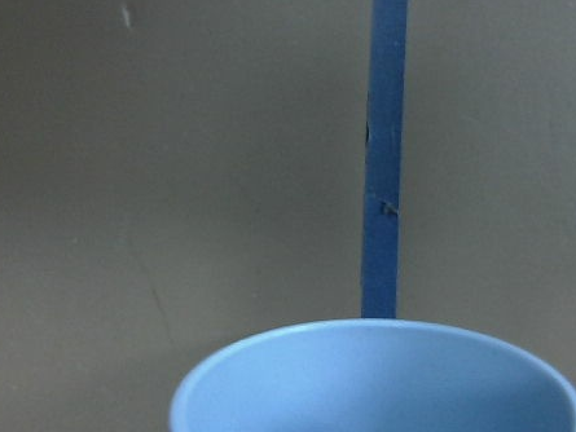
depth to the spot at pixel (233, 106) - 17.0 cm.
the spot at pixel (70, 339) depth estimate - 17.1 cm.
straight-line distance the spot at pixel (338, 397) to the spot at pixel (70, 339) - 8.0 cm.
